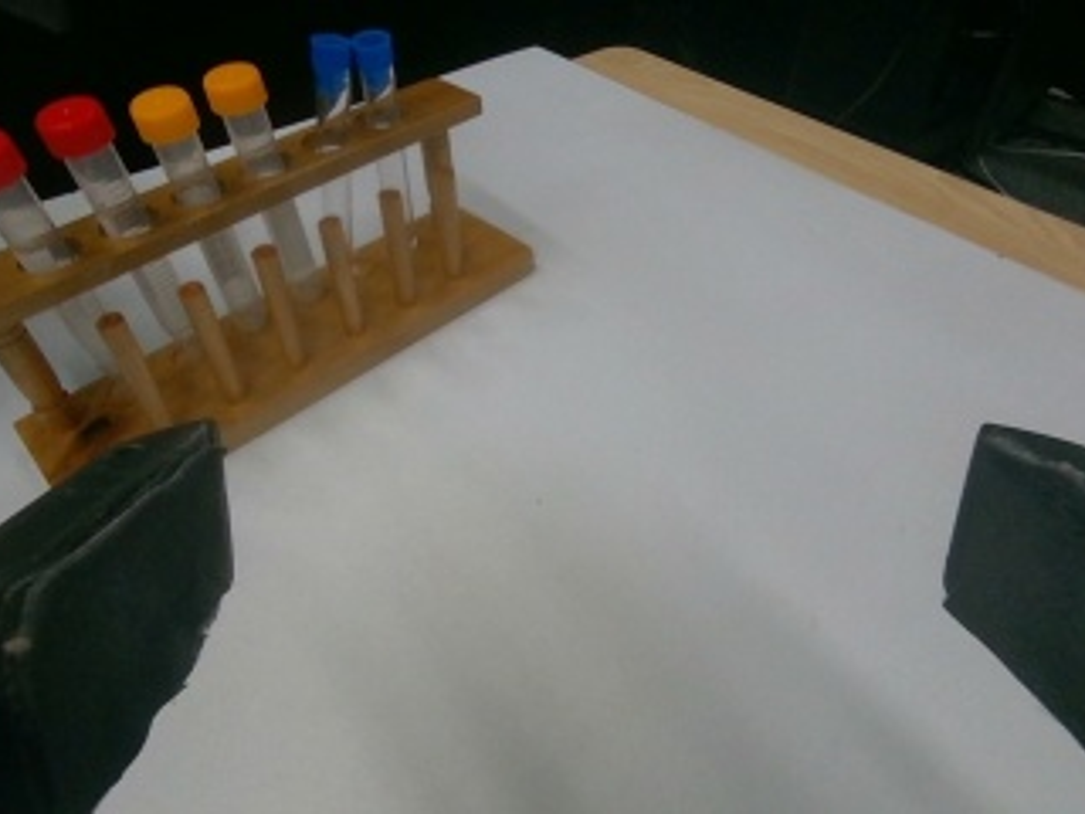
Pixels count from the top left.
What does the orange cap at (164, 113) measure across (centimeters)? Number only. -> 2.0
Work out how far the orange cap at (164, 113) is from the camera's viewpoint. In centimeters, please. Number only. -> 25.5
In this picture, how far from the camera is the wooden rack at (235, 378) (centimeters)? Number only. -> 30.1
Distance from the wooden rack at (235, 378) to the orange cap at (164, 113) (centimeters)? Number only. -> 10.2
